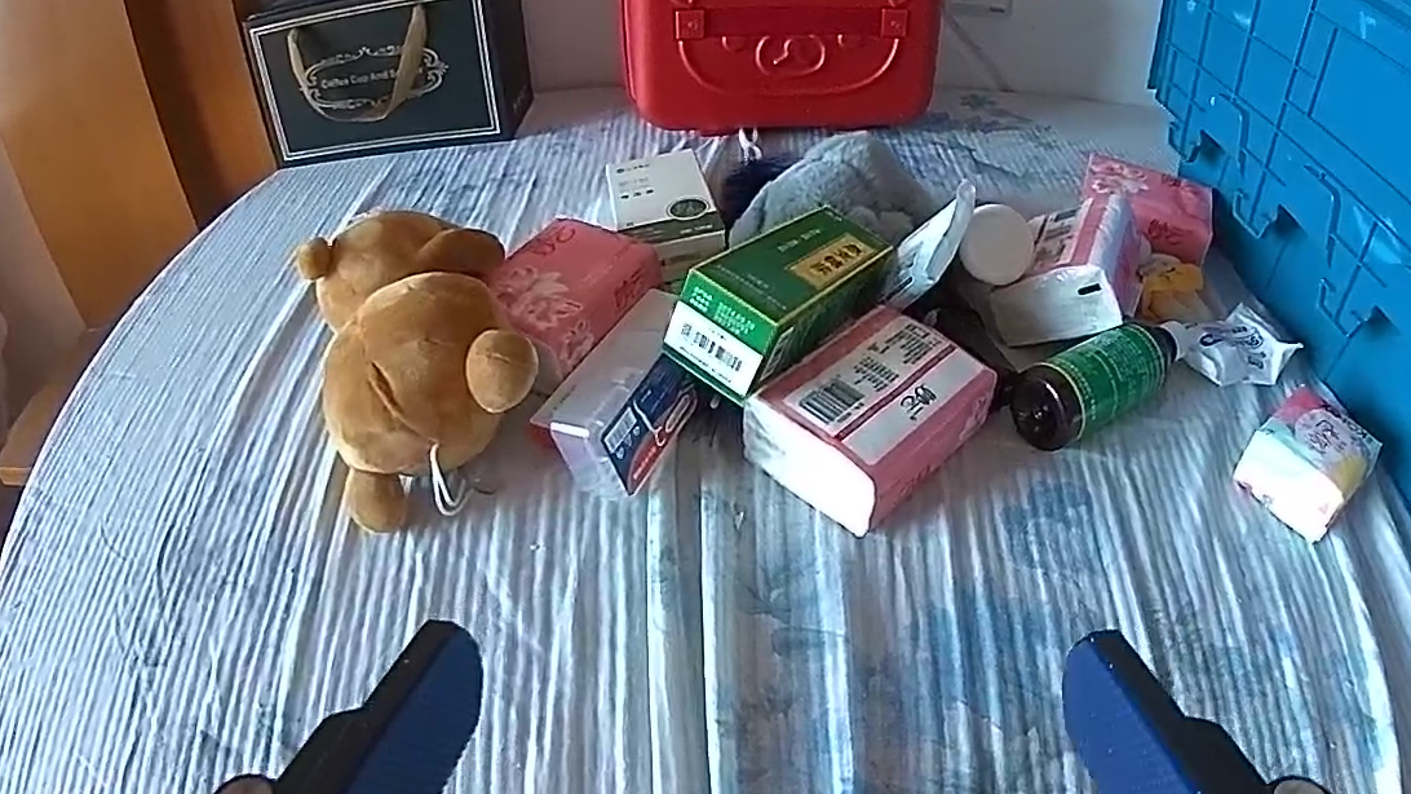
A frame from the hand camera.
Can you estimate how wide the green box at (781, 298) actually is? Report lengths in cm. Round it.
7 cm.
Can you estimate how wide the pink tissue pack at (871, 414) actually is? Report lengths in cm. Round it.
12 cm.
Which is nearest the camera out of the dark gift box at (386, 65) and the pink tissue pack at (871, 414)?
The pink tissue pack.
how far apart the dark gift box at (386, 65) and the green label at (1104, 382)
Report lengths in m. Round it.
0.69 m.
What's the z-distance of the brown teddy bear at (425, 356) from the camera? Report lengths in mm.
373 mm.
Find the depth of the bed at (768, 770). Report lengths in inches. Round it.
12 in.
